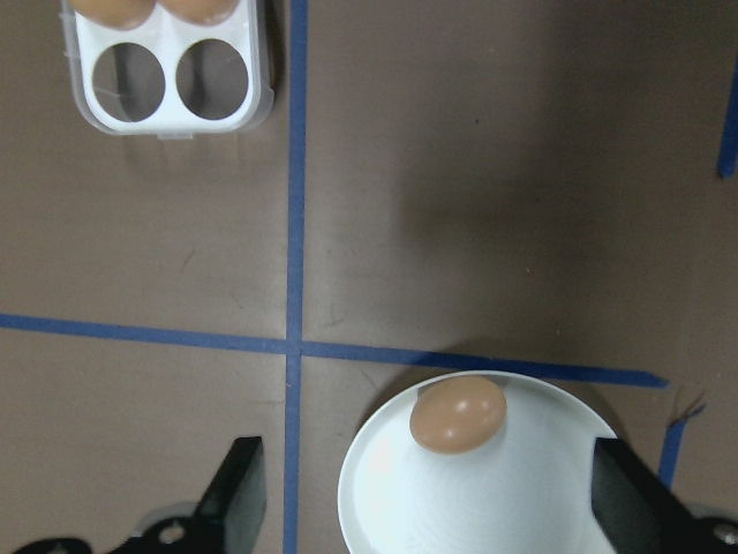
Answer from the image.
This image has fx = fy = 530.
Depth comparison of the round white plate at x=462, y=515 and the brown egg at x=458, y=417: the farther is the round white plate.
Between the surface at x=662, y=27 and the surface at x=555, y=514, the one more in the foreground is the surface at x=662, y=27.
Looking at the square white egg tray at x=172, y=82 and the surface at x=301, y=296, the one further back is the surface at x=301, y=296.
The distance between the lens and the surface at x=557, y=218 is 0.303 m.
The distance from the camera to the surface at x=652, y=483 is 0.115 m.
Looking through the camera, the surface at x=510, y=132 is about 0.295 m away.
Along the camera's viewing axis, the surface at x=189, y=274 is 0.334 m out.
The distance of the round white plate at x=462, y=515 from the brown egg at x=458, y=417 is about 0.090 m.
